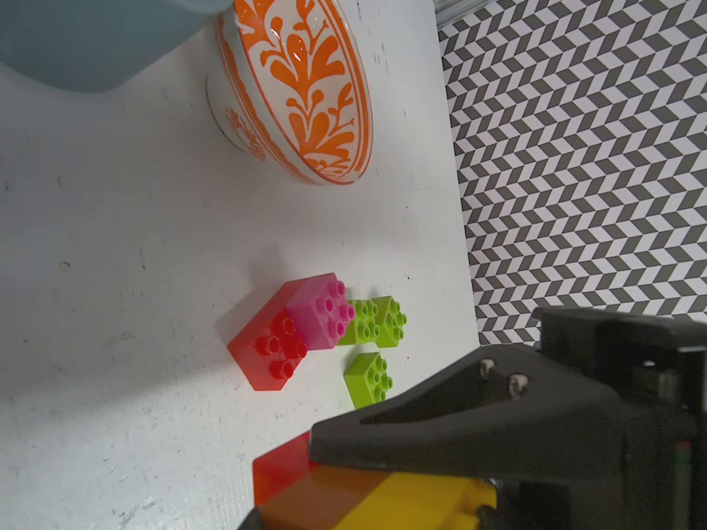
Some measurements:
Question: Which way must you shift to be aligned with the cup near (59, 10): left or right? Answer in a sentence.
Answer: In the photo, the cup near (59, 10) is found to the left of the gripper.

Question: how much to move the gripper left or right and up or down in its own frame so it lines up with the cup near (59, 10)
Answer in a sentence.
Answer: In gripper coordinates, pointing the fingers straight at the cup near (59, 10) calls for a shift of 8.6 centimetres left and 10.9 centimetres up.

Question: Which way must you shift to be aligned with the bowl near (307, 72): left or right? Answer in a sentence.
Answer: In the photo, the bowl near (307, 72) is found to the left of the gripper.

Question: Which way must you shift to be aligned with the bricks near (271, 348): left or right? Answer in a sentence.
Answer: In the photo, the bricks near (271, 348) are found to the left of the gripper.

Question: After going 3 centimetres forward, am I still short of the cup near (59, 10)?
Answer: yes

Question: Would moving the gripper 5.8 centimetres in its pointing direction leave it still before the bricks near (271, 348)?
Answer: yes

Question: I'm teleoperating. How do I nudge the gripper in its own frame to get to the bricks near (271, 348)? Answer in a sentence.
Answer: The fingertips will meet the bricks near (271, 348) after a gripper-frame move of 4.5 centimetres left, 2.6 centimetres down and 11.0 centimetres forward.

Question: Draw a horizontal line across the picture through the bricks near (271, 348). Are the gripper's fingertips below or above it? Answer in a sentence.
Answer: The gripper's fingertips appear below the bricks near (271, 348) in the picture.

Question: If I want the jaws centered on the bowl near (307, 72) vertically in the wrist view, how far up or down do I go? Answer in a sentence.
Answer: The gripper-frame vertical offset from the gripper line to the bowl near (307, 72) comes out to 10.3 centimetres up.

